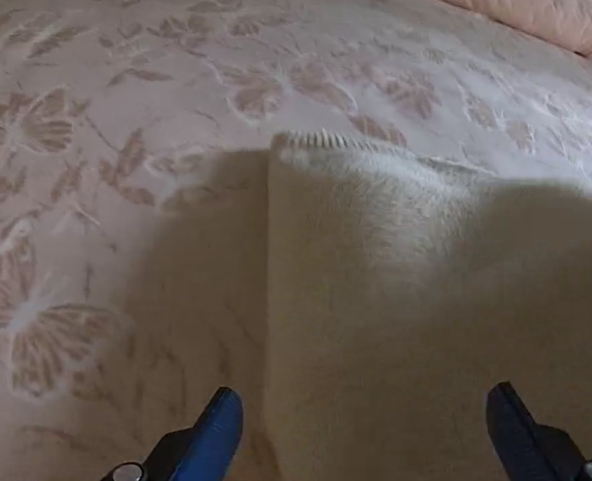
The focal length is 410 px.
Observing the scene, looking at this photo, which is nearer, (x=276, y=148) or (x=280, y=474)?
(x=280, y=474)

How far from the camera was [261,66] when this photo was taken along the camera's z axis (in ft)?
1.357

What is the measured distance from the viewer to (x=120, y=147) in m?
0.296

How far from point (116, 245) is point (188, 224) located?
0.050 meters

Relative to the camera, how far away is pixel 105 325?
8.25 inches

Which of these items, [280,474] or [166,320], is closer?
[280,474]

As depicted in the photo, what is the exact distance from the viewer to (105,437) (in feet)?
0.563

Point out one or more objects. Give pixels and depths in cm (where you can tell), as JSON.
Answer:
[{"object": "pink flowered bedspread", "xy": [62, 165], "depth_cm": 27.4}, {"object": "cream knitted garment", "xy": [431, 327]}]

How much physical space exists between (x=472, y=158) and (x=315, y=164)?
0.212 m

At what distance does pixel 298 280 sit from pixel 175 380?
8.5cm

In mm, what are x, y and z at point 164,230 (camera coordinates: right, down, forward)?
(-86, -8, 259)

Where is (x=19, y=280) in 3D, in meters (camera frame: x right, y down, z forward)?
(-0.169, 0.018, 0.209)

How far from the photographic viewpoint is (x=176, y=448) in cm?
8.4

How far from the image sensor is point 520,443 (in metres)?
0.080

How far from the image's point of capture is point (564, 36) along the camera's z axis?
0.981 metres

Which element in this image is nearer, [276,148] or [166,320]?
[166,320]

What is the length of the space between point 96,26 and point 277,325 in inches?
17.26

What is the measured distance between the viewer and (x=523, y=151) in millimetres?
445
